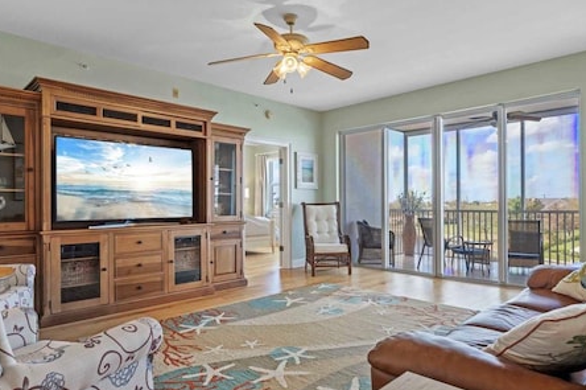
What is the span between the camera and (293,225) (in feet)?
20.4

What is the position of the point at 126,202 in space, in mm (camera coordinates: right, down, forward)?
(-1730, 87, 4093)

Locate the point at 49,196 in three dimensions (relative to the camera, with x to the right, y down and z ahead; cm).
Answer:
(-214, 2, 350)

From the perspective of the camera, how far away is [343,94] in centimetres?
571

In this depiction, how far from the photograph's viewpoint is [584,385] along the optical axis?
109 cm

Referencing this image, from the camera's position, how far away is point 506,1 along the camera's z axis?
3.03m

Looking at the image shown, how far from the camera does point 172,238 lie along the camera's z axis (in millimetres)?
4199

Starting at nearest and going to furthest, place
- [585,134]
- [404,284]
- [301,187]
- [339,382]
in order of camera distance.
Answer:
[339,382] → [585,134] → [404,284] → [301,187]

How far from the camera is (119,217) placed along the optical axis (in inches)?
159

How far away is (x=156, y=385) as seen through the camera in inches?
89.7

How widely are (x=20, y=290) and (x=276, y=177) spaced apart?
7165 millimetres

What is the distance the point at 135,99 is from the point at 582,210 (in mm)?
4830

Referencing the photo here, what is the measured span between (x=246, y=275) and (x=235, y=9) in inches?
142

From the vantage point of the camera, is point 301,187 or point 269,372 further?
point 301,187

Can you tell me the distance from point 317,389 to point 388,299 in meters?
2.10

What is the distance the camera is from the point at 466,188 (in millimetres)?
5154

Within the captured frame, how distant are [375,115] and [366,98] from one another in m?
0.30

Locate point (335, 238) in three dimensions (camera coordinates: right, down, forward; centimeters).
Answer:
(69, 69, 606)

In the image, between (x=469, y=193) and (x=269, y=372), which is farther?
(x=469, y=193)

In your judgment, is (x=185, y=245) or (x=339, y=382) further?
(x=185, y=245)

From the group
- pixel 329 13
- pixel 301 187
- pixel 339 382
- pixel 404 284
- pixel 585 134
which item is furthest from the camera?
pixel 301 187

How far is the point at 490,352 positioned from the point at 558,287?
160 cm

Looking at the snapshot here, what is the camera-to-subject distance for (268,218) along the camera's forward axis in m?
8.76
